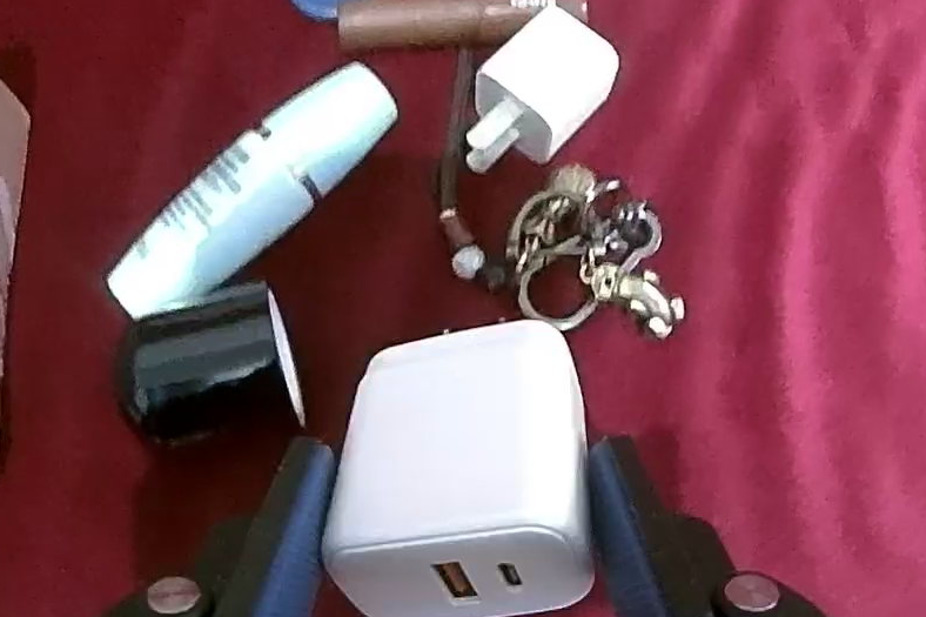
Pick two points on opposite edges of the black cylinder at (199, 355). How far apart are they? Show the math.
Real size ~ 2.8 cm
Opposite edges: (188, 307), (217, 428)
Apparent size = sqrt((217 - 188)**2 + (428 - 307)**2) = 124 px
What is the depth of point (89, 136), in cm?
19.9
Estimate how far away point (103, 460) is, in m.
0.171
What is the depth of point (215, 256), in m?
0.174
